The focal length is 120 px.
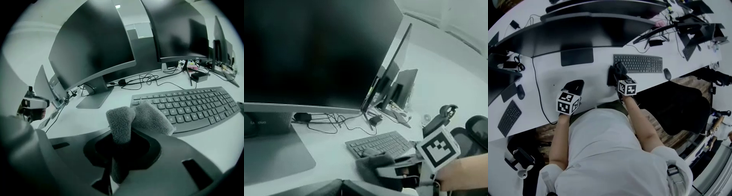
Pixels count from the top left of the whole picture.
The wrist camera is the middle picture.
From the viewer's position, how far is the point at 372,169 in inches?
11.02

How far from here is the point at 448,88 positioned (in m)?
3.597

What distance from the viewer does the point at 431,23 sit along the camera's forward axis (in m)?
3.903

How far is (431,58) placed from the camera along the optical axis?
384.1 cm

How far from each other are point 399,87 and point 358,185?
3.751 ft

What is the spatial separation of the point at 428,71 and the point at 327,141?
419.9cm

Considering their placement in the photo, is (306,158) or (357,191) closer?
(357,191)

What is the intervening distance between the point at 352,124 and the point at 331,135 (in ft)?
0.582

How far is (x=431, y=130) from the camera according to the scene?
120.8 cm

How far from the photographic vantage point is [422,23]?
4.018 m

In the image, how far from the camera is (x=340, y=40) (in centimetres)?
22.6

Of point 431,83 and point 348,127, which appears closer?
point 348,127

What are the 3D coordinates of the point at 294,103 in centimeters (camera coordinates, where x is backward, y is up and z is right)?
(-20.3, -0.7, -13.3)

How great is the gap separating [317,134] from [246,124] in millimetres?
214

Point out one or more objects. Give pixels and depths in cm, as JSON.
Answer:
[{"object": "keyboard", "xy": [380, 145], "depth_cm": 44.6}]

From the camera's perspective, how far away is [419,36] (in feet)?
13.220

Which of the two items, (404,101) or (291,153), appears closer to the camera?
(291,153)

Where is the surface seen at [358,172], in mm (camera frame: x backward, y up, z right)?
(-287, -197, -13)
